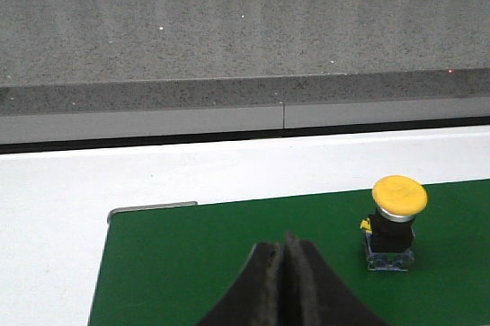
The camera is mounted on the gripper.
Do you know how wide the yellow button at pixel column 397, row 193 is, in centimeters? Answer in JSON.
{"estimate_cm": 3.7}
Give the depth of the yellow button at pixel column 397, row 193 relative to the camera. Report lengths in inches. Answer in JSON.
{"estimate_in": 12.4}
